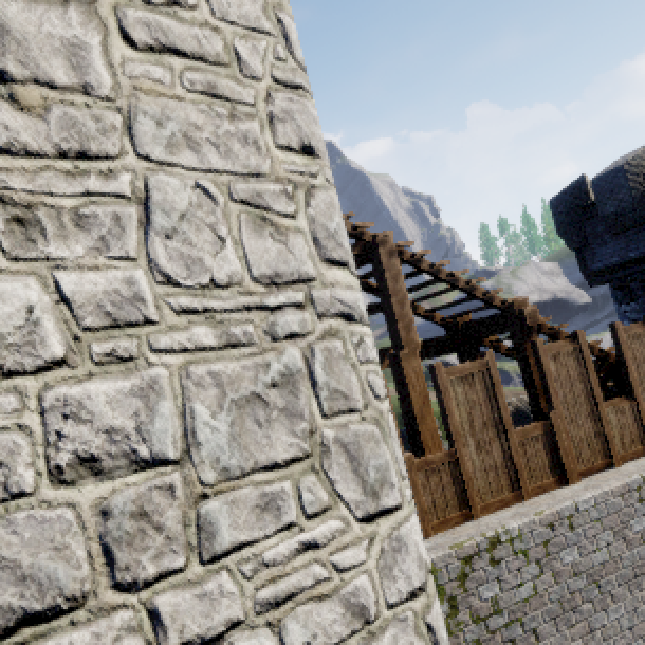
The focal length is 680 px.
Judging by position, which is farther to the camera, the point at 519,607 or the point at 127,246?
the point at 519,607

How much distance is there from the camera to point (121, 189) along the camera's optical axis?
4056 mm

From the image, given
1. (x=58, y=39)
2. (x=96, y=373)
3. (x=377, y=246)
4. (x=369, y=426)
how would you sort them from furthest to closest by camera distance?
(x=377, y=246) → (x=369, y=426) → (x=58, y=39) → (x=96, y=373)

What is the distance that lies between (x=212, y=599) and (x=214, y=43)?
3.87 metres

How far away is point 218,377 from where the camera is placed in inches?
169

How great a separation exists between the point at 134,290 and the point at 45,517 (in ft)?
4.64

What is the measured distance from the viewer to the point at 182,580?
3742mm

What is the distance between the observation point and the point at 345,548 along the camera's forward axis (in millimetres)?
4804

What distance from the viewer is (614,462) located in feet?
37.8

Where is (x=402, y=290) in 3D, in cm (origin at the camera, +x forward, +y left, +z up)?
(1088, -114, 48)

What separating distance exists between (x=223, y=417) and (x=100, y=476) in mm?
961

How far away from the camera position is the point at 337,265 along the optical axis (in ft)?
18.0

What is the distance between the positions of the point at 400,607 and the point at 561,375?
705cm

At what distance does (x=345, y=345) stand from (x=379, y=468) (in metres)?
0.97

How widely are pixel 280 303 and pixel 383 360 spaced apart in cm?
778

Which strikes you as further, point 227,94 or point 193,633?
point 227,94

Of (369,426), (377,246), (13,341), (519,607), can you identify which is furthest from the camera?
(377,246)

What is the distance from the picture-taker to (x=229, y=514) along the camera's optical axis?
4.10 meters

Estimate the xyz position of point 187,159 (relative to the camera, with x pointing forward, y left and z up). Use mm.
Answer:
(4530, 944, 1103)

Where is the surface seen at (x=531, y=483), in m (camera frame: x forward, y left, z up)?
(10.55, -2.94, -2.37)

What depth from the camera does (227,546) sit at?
13.2ft

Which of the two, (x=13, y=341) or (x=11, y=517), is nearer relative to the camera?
(x=11, y=517)

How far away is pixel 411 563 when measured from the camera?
5301 mm
